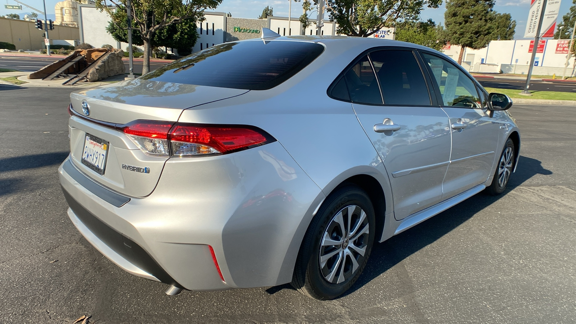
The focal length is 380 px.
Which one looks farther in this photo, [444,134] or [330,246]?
[444,134]

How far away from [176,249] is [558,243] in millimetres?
3420

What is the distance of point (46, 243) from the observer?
3020 millimetres

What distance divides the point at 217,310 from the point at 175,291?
16.6 inches

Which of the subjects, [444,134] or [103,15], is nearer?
[444,134]

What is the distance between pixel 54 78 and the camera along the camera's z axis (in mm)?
16828

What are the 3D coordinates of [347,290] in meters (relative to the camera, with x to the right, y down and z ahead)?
(0.41, 0.88, 2.61)

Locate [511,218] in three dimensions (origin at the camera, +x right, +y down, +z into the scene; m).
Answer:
(2.34, 0.59, 3.98)

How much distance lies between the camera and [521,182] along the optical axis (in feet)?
17.2

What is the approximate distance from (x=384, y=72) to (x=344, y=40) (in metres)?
0.38

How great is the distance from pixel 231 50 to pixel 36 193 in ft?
8.93

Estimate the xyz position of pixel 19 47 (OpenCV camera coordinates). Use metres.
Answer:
(-44.92, -19.17, 63.66)

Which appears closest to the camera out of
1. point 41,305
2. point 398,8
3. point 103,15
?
point 41,305

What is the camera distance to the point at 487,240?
344cm

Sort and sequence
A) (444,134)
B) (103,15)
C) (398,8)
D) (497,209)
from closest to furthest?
(444,134) → (497,209) → (398,8) → (103,15)

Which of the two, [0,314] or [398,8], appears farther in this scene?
[398,8]

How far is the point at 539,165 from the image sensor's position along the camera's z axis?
613 cm

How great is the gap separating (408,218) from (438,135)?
70 cm

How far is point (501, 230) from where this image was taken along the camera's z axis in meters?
3.68

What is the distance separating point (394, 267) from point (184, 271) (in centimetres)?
170

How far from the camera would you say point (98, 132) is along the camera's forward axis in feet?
7.00

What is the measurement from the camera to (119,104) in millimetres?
2006

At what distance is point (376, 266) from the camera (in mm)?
2910
